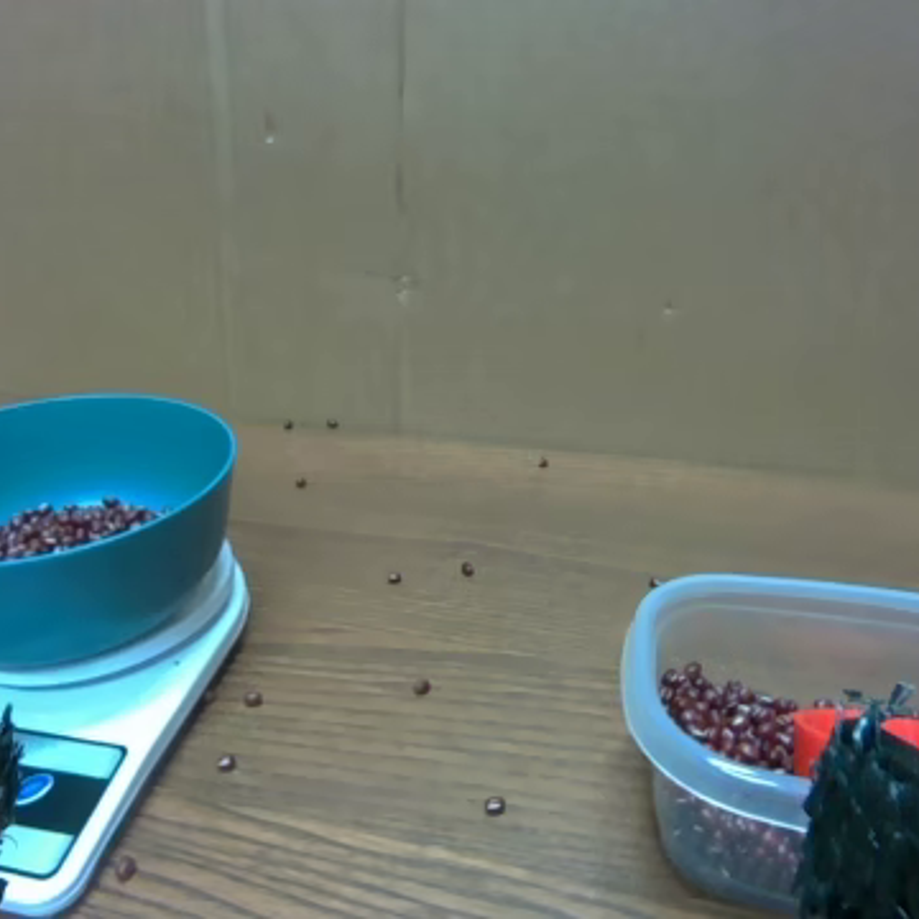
Measured sideways from the fingers, the position of the scale @ (105,705) is 131mm to the left.
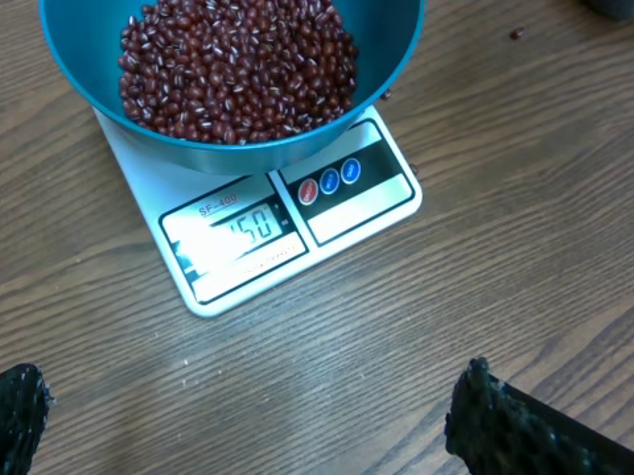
Measured sideways from the fingers, the position of the blue bowl @ (83,21) is 86mm to the left.
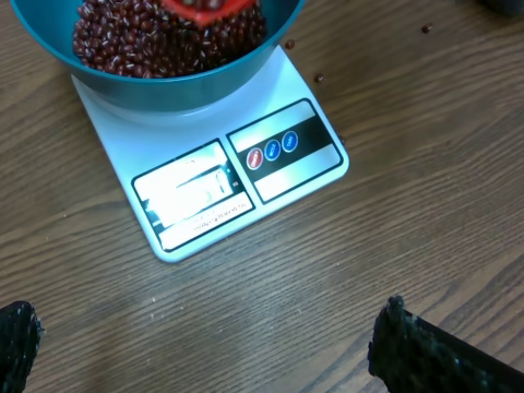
Measured sideways from the fingers, the position of the scale @ (216,163) is 4mm to the right.
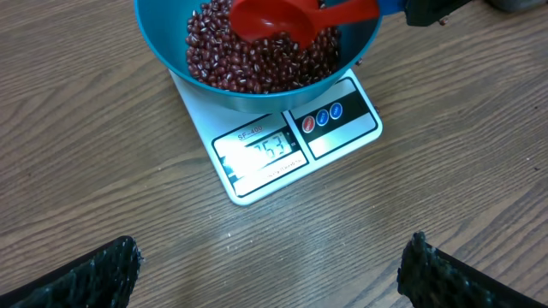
Measured sideways from the fingers, the position of the blue bowl @ (164,15) is 85mm to the left.
